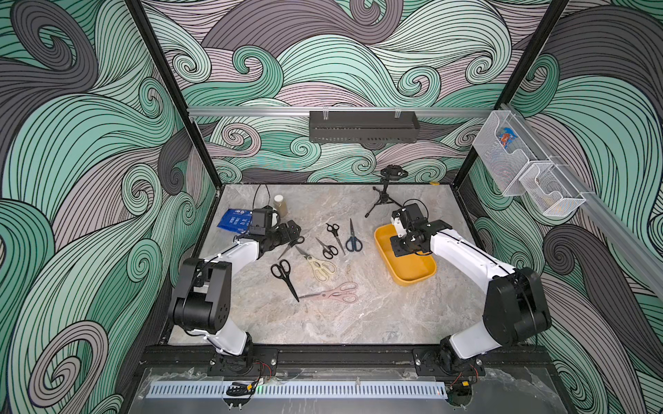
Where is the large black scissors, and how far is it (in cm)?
(282, 270), 94.0 cm
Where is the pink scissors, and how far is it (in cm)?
(342, 293), 88.5 cm
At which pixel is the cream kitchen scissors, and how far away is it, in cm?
(320, 269), 93.8 cm
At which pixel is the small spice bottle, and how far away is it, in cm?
(281, 206), 104.8 cm
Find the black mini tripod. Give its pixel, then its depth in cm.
(392, 171), 88.6 cm
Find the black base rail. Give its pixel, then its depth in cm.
(186, 358), 76.0 cm
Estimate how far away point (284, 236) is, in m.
0.855
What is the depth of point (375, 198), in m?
1.186
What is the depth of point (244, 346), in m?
0.644
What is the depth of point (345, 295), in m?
0.878
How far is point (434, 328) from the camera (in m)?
0.813
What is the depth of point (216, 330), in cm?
46.0
